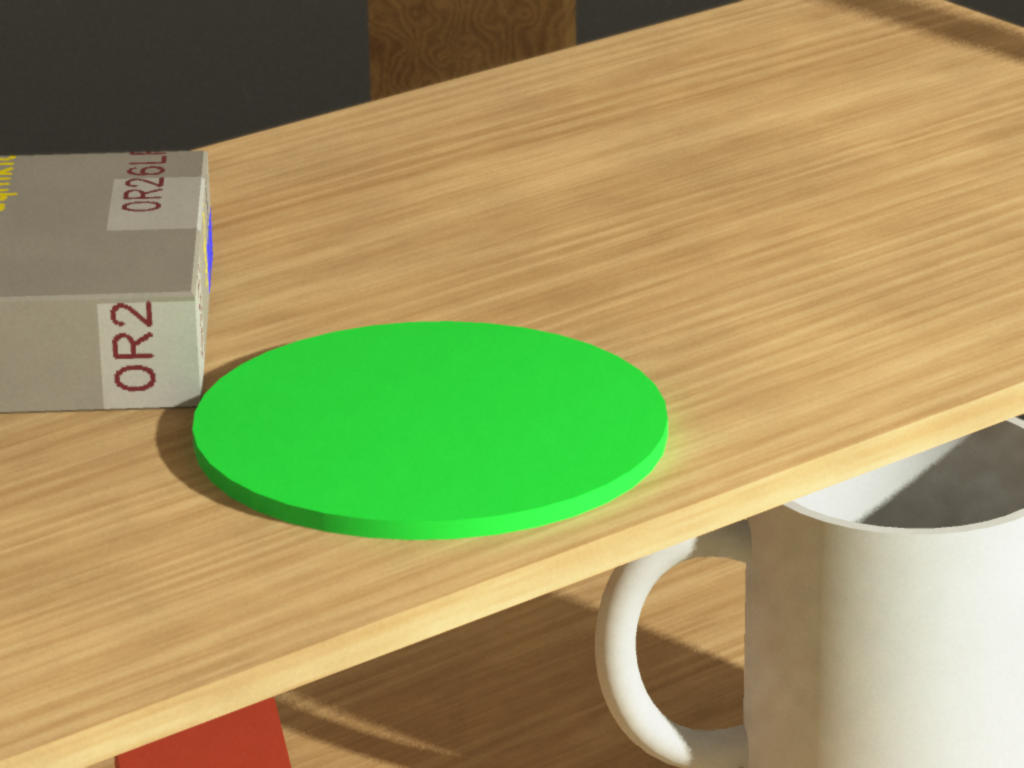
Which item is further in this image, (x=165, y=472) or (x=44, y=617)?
(x=165, y=472)

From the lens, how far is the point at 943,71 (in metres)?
0.94

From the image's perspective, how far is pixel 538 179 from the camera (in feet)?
2.85

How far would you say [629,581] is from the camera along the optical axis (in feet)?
2.83

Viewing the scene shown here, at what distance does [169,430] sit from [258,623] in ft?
0.29

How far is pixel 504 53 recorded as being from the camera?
3.50 metres

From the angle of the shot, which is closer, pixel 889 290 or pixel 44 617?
pixel 44 617

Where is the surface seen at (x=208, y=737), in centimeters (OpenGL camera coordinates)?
(-7.2, -8.4, -86.3)

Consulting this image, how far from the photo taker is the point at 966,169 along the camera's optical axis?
34.28 inches

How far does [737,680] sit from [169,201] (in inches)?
10.00

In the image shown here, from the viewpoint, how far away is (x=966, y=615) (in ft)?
2.74

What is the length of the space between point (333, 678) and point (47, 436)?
245 millimetres

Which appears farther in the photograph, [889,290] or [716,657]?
[716,657]

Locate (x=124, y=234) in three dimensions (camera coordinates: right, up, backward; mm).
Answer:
(-82, 32, -769)

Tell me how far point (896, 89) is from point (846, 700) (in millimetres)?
168

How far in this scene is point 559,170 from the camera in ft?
2.87

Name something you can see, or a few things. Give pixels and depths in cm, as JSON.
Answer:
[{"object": "coaster", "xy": [430, 430], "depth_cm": 73.1}]

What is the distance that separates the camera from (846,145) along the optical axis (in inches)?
34.90
